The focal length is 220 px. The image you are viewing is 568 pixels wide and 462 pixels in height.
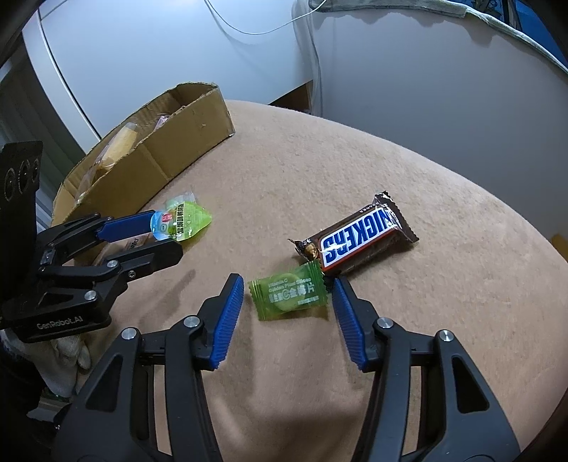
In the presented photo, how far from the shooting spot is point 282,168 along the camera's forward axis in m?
0.189

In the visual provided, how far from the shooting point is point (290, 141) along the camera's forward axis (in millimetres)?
209

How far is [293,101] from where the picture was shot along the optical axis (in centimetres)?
71.2

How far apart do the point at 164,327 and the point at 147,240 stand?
8.8 centimetres

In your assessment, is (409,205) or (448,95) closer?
(409,205)

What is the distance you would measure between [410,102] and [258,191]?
546 millimetres

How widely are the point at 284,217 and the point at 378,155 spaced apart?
0.103 meters

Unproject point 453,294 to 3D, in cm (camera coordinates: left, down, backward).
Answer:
(-10.6, 4.4, -10.2)

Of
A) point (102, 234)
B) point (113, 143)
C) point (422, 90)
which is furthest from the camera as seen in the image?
point (422, 90)

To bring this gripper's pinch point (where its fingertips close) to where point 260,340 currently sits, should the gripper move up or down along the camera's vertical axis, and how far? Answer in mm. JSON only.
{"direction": "down", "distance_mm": 31}

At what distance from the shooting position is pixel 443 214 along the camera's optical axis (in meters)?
0.132

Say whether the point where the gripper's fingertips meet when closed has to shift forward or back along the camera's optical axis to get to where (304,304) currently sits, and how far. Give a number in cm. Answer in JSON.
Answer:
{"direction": "back", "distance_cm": 1.9}

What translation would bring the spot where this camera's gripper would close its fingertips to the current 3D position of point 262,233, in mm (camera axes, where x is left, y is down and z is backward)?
(18, -30, -26)

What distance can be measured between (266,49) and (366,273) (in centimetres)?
59.6

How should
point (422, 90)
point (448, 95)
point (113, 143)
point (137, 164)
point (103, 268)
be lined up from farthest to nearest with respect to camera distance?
point (422, 90), point (448, 95), point (113, 143), point (137, 164), point (103, 268)

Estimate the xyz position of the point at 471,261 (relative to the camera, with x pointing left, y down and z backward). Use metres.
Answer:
(-0.129, 0.025, -0.108)

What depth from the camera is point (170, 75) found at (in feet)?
1.052

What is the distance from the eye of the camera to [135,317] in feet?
0.435

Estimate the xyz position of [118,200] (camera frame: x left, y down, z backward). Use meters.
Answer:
(0.171, -0.024, -0.174)

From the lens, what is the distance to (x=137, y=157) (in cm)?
16.9

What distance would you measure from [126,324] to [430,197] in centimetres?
26.5

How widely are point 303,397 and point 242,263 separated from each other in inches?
3.75

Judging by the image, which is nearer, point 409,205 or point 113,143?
point 409,205

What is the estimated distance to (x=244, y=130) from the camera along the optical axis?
240 mm

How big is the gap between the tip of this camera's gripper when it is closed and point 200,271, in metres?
0.066

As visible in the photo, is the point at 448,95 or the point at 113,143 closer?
the point at 113,143

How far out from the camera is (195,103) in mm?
185
